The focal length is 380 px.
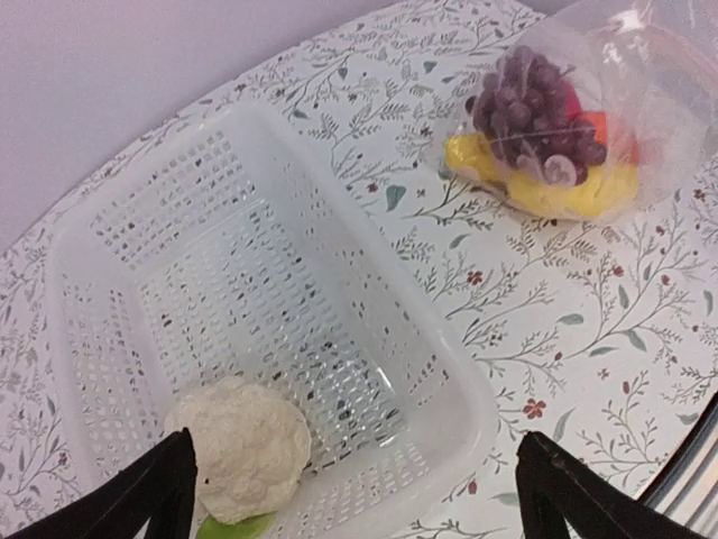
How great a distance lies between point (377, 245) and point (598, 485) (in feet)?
0.61

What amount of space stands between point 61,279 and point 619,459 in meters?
0.51

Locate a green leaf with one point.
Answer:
[237, 529]

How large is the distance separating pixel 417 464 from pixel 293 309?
0.18 meters

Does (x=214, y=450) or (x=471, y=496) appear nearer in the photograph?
(x=214, y=450)

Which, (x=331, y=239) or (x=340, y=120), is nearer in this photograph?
(x=331, y=239)

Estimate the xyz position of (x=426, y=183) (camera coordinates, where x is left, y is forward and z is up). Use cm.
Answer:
(-7.2, 37.4, 8.1)

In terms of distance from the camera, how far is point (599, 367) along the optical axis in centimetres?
26.7

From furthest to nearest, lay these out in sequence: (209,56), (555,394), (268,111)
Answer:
(209,56)
(268,111)
(555,394)

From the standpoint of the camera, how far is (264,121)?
311 mm

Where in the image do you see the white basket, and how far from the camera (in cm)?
(136, 190), 31.7 cm

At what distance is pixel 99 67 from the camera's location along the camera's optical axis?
0.39m

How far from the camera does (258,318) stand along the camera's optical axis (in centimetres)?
33.5

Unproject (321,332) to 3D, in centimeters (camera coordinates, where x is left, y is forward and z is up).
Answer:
(2.9, 31.9, -5.8)

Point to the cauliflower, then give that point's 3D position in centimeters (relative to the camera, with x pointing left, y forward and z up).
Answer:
(246, 449), at (7.0, 21.9, -11.8)

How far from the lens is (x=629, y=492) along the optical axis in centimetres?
21.5

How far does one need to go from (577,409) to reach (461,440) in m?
0.15

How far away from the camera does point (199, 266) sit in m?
0.37

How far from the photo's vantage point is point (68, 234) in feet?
0.97

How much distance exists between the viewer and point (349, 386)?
0.30 meters

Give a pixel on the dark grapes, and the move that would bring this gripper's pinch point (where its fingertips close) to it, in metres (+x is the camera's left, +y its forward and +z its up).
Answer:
(533, 113), offset (-0.138, 0.167, 0.169)
